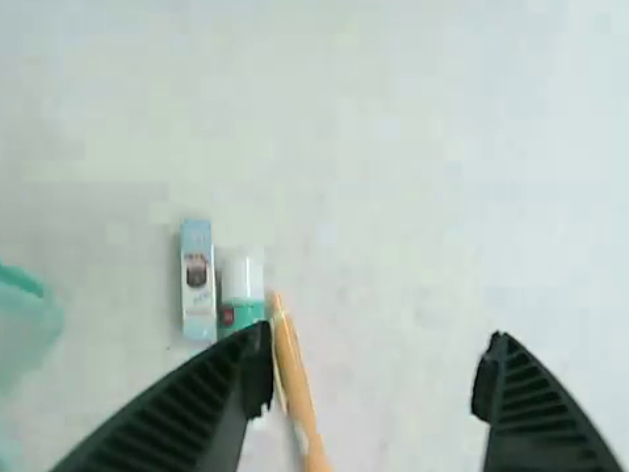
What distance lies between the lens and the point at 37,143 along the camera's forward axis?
0.334 metres

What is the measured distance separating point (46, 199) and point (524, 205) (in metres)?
0.266

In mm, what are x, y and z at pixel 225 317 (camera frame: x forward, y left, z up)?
(299, 45, -41)

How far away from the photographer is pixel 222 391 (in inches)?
4.39

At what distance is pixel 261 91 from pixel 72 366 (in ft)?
0.604

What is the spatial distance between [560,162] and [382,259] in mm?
120

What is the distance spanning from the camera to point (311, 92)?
13.85 inches

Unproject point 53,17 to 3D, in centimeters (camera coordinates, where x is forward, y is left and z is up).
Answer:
(36.0, 16.0, 13.4)

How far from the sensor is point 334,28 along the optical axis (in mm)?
366

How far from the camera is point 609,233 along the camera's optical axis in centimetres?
34.0

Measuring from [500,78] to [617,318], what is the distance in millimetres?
152

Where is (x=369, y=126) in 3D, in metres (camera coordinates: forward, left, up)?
(0.347, -0.032, 0.063)

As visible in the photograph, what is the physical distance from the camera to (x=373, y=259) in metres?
0.324

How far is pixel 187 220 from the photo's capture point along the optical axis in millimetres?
310

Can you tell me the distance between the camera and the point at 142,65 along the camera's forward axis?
0.353 meters

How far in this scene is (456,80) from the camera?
36.1 centimetres

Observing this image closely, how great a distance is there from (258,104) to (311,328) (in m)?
0.134

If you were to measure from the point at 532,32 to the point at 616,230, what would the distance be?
0.131 meters
